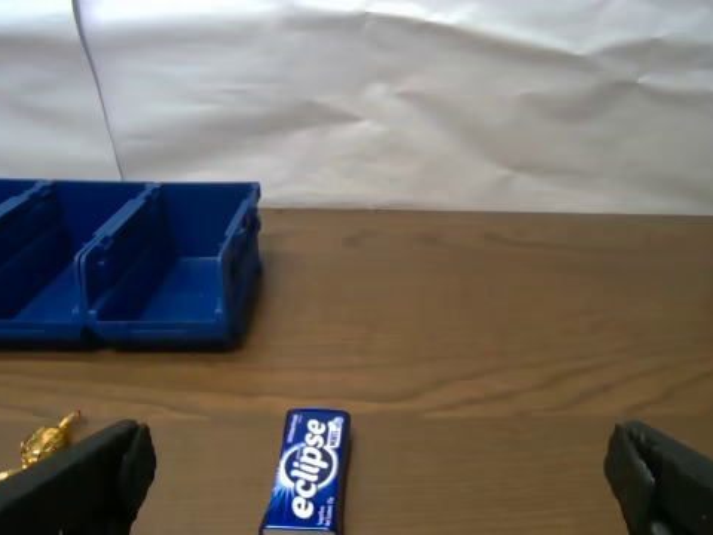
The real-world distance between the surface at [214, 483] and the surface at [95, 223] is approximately 12.5 in.
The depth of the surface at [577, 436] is 12.1 in.
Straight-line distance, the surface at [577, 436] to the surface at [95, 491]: 11.9 in.
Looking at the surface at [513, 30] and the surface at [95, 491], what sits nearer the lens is the surface at [95, 491].
